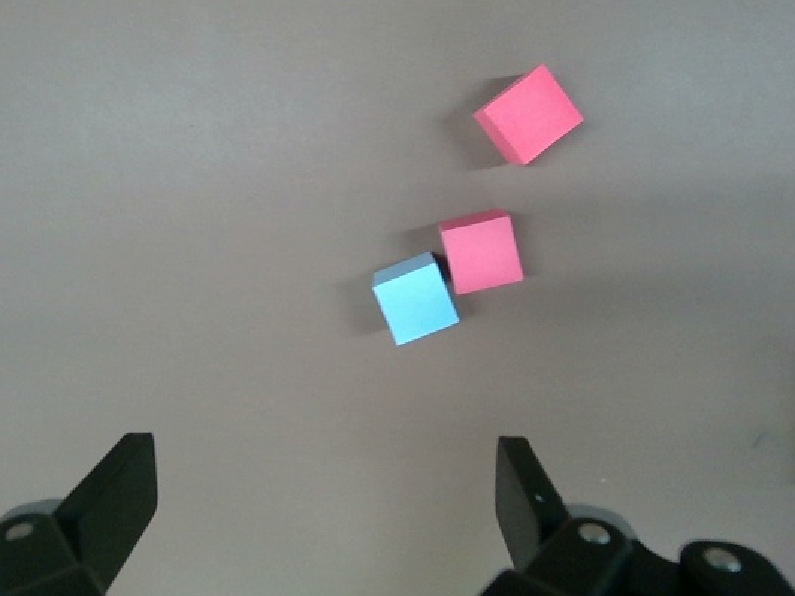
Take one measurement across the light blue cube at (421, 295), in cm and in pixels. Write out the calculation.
Real size ≈ 6.2 cm
Opposite edges: (381, 311), (446, 286)
Size in the image = √((446 - 381)² + (311 - 286)²) = 70 px
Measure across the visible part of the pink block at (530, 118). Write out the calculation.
Real size ≈ 6.0 cm
Opposite edges: (508, 89), (550, 144)
Size in the image = √((550 - 508)² + (144 - 89)²) = 69 px
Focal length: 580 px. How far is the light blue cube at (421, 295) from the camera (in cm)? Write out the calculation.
Depth = focal length × real size / size in the image = 580 × 6.2 / 70 = 51.4 cm
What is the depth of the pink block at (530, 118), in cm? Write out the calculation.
Depth = focal length × real size / size in the image = 580 × 6.0 / 69 = 50.4 cm
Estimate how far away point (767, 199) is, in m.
0.552
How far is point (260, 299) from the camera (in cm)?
58.5
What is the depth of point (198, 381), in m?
0.602
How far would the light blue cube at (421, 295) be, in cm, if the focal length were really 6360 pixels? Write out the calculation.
Depth = focal length × real size / size in the image = 6360 × 6.2 / 70 = 563.3 cm
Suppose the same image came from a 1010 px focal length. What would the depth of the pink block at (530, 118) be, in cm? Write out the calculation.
Depth = focal length × real size / size in the image = 1010 × 6.0 / 69 = 87.8 cm
